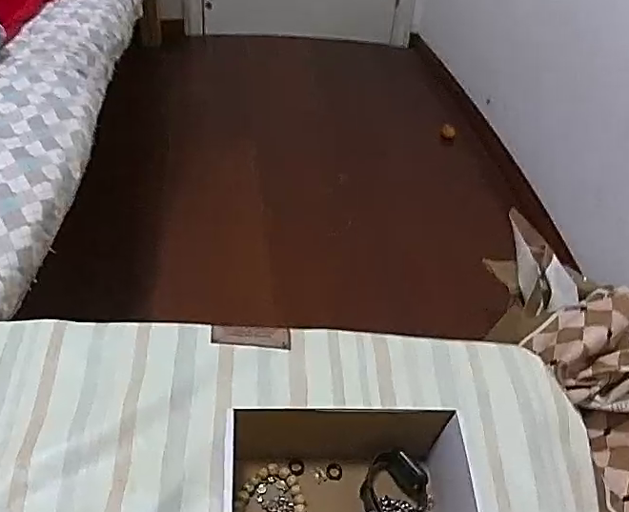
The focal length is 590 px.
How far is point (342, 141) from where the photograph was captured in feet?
5.668

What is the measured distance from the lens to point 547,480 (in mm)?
465

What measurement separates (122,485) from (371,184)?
1263 mm

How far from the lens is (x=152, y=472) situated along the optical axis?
1.364 feet

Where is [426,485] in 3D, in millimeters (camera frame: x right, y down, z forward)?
(98, 181, 446)

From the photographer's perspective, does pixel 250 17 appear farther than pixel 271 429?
Yes

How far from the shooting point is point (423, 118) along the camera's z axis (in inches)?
75.99

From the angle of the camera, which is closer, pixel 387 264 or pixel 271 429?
pixel 271 429

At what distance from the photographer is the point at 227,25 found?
2295 millimetres

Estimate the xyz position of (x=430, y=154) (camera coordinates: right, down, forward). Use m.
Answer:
(0.357, -0.313, 1.748)

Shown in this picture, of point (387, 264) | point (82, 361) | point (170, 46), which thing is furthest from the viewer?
point (170, 46)

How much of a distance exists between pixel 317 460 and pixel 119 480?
159 millimetres

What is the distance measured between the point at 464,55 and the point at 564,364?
1.443m

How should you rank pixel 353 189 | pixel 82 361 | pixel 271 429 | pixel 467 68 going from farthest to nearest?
pixel 467 68
pixel 353 189
pixel 82 361
pixel 271 429

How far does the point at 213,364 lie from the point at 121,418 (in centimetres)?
9.6

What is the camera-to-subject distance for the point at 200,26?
227.8 cm

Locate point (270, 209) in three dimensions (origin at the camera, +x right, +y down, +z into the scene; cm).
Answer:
(-10.5, -11.4, 143.0)

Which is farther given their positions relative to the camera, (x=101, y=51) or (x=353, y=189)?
(x=353, y=189)

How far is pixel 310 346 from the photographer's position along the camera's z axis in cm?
53.6

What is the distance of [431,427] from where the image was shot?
0.434m

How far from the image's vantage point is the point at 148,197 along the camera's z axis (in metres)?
1.413

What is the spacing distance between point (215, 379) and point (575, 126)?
1.203 m

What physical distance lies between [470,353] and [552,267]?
568 mm
